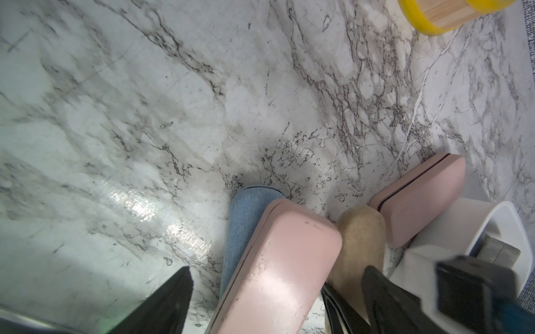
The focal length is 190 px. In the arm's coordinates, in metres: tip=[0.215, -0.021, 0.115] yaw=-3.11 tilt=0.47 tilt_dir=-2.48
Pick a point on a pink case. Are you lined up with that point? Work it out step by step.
Pink case: at (290, 254)
Going straight down, the gripper lands at: (240, 216)
Error right in the picture ≈ 0.028 m
Error up in the picture ≈ -0.015 m
Picture right, in the arm's axes = (cos(yaw), sin(yaw)) = (cos(-3.11), sin(-3.11)) = (-1.000, -0.032)
Picture up, in the arm's axes = (-sin(yaw), cos(yaw)) = (0.032, -1.000)
Move = error right * picture right + error up * picture up = 0.028 * (-1.000, -0.032) + (-0.015) * (0.032, -1.000) = (-0.028, 0.014) m
New position = tip + move = (0.215, -0.021) + (-0.028, 0.014) = (0.187, -0.007) m
Length of the move = sqrt((-0.028)^2 + 0.014^2) = 0.031 m
Lined up (within 0.02 m)? 0.031 >= 0.02, so no
